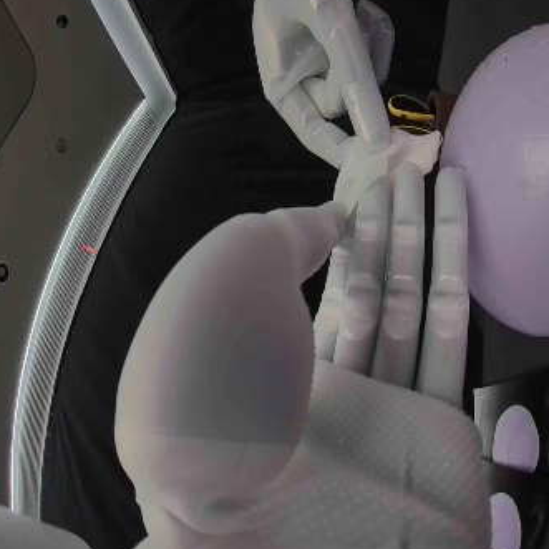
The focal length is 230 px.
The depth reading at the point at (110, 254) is 41.6 inches.
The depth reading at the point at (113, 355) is 33.5 inches.
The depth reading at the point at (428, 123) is 11.4 inches.
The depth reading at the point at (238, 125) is 38.3 inches.
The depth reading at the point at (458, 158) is 4.1 inches.
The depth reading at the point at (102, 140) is 38.2 inches.
